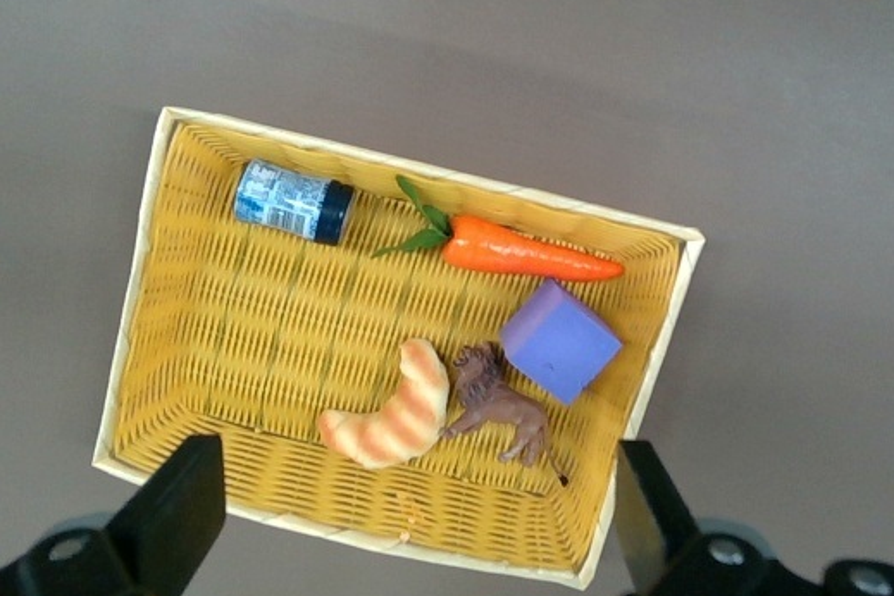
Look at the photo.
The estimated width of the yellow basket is 38 cm.
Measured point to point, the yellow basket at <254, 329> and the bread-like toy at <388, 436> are 14 cm apart.
